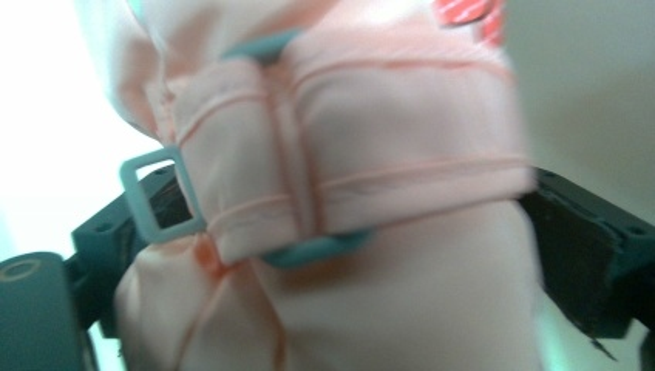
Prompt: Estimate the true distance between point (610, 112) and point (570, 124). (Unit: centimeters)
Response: 1.9

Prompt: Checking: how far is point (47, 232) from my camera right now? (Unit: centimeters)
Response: 14.0

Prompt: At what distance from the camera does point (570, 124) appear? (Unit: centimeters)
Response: 14.6

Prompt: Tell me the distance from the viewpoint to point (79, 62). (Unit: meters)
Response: 0.139

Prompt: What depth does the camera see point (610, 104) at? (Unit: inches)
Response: 5.8

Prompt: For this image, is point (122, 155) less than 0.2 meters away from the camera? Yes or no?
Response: yes

